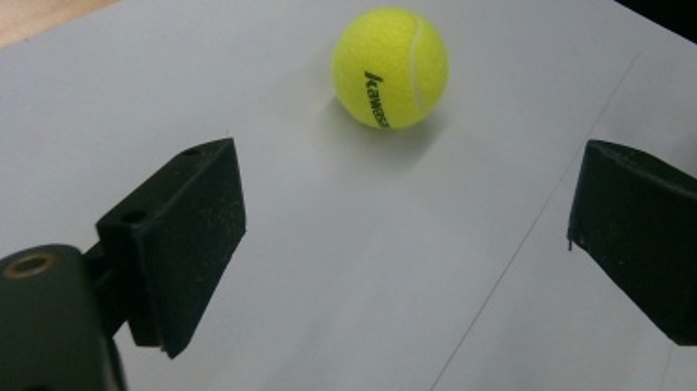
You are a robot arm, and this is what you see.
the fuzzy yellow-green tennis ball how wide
6.3 centimeters
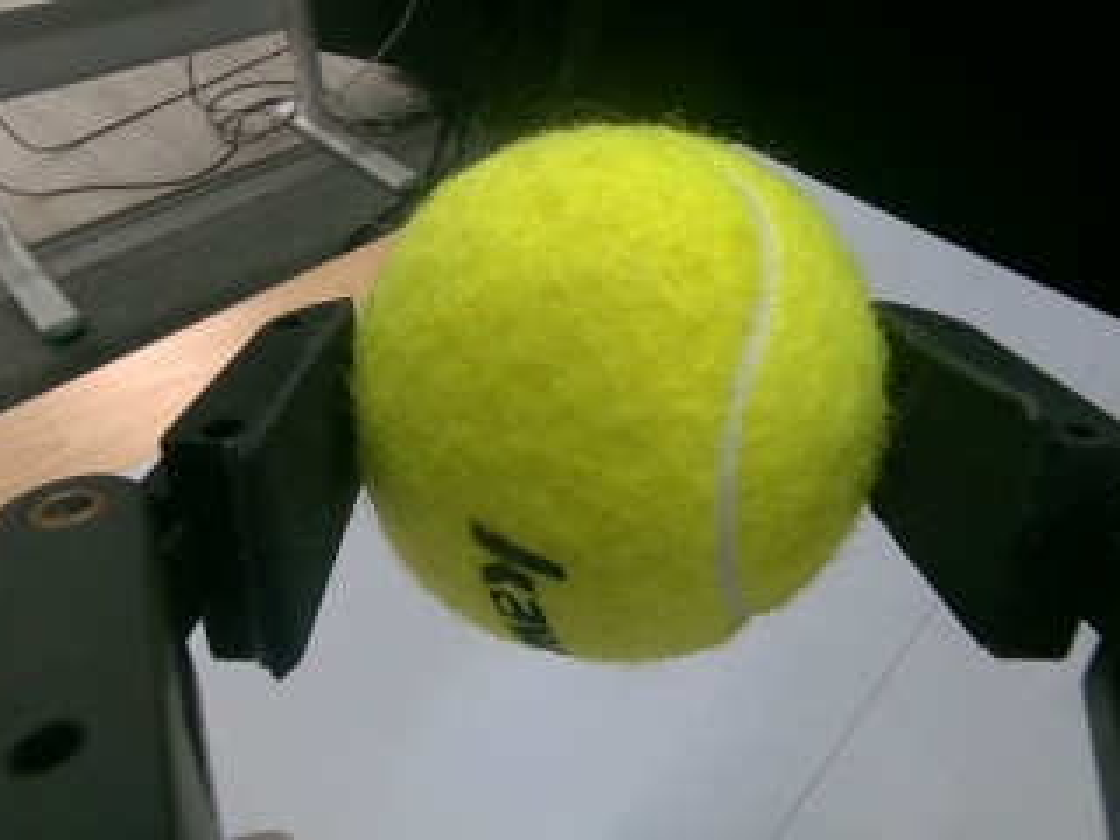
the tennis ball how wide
6.6 centimeters
